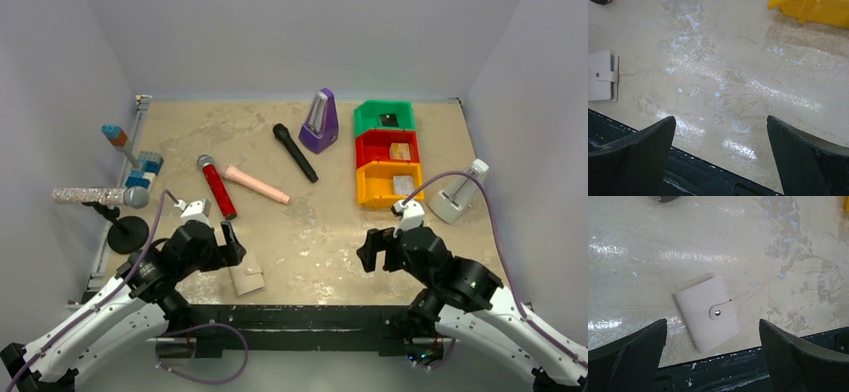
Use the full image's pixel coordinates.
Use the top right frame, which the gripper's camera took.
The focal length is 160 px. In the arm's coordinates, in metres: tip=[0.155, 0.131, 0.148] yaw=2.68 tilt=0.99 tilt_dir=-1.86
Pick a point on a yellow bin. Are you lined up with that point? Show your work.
Yellow bin: pixel (810, 10)
Where the gripper would land if lowered vertically: (741, 117)
Offset right in the image ≈ 0.105 m
Offset up in the image ≈ 0.150 m
Image right, in the arm's axes = (cos(yaw), sin(yaw)) = (cos(2.68), sin(2.68)) = (-0.895, 0.445)
Image up, in the arm's axes = (-sin(yaw), cos(yaw)) = (-0.445, -0.895)
Move = offset right × image right + offset up × image up = 0.105 × (-0.895, 0.445) + 0.150 × (-0.445, -0.895) = (-0.161, -0.088) m
New position = tip + move = (0.155, 0.131) + (-0.161, -0.088) = (-0.006, 0.043) m
Length of the move = √((-0.161)² + (-0.088)²) = 0.183 m
Lined up (within 0.02 m)? 0.183 ≥ 0.02, so no
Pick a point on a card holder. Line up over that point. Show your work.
Card holder: pixel (600, 75)
Where the gripper would land if lowered vertically: (741, 117)
Offset right in the image ≈ -0.291 m
Offset up in the image ≈ 0.086 m
Image right, in the arm's axes = (cos(yaw), sin(yaw)) = (cos(2.68), sin(2.68)) = (-0.895, 0.445)
Image up, in the arm's axes = (-sin(yaw), cos(yaw)) = (-0.445, -0.895)
Move = offset right × image right + offset up × image up = -0.291 × (-0.895, 0.445) + 0.086 × (-0.445, -0.895) = (0.222, -0.206) m
New position = tip + move = (0.155, 0.131) + (0.222, -0.206) = (0.377, -0.075) m
Length of the move = √(0.222² + (-0.206)²) = 0.303 m
Lined up before moving (within 0.02 m)? 0.303 ≥ 0.02, so no
